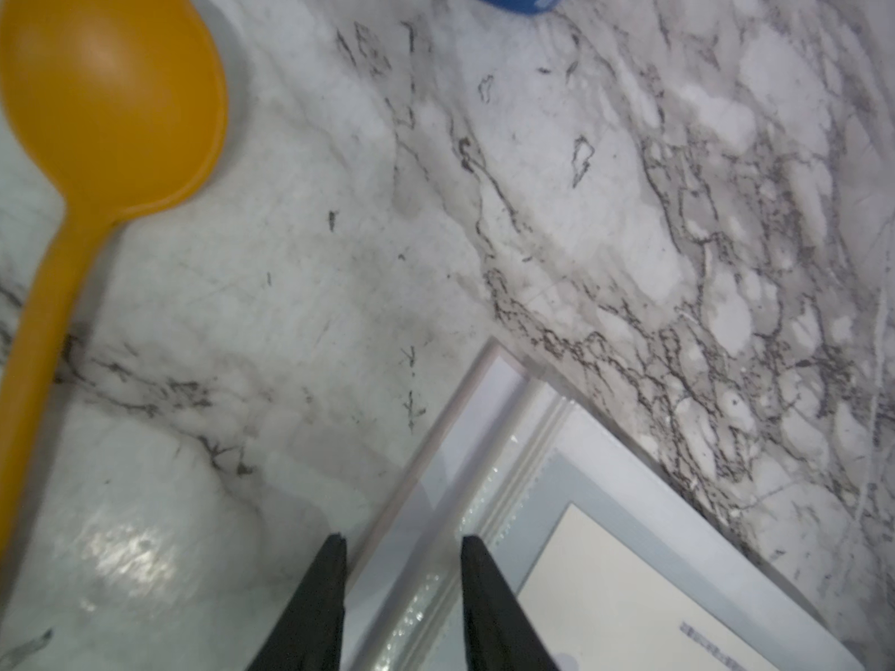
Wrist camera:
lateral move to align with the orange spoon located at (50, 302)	0.065 m to the left
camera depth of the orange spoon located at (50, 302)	0.069 m
